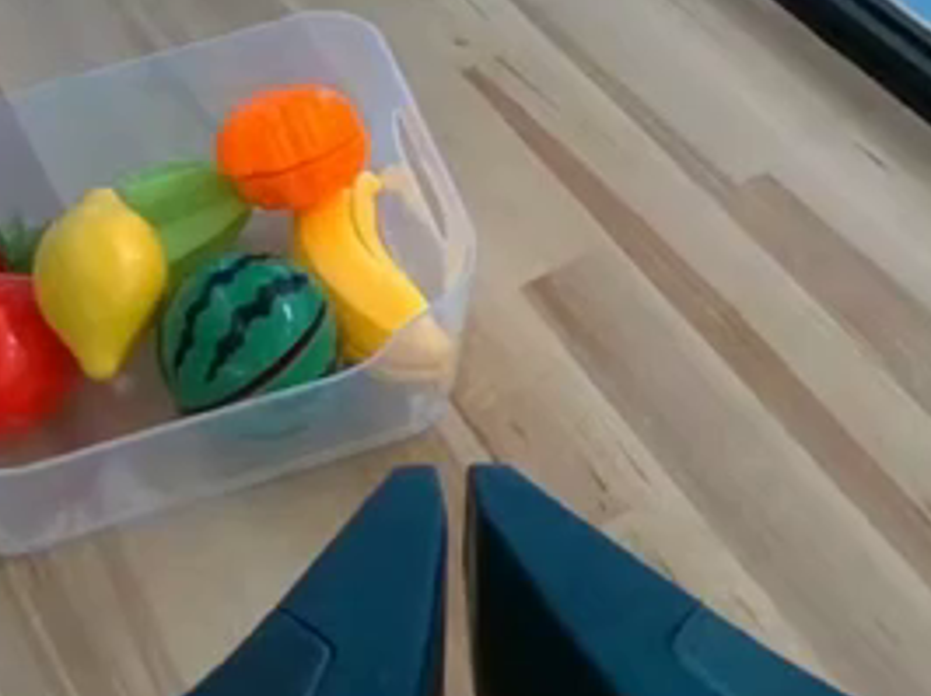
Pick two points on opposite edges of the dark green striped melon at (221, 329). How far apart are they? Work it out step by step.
Actual span ≈ 5.9 cm
Edge pixels: (154, 348), (326, 301)
Span in pixels = sqrt((326 - 154)^2 + (348 - 301)^2) = 178 px
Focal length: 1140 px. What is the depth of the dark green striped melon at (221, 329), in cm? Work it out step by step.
Depth = focal length * actual span / span in pixels = 1140 * 5.9 / 178 = 37.8 cm
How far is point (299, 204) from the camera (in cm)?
40.2
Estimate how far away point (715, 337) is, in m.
0.41
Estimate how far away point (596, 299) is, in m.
0.43
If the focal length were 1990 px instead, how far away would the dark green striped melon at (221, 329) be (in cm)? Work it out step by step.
Depth = focal length * actual span / span in pixels = 1990 * 5.9 / 178 = 66.0 cm
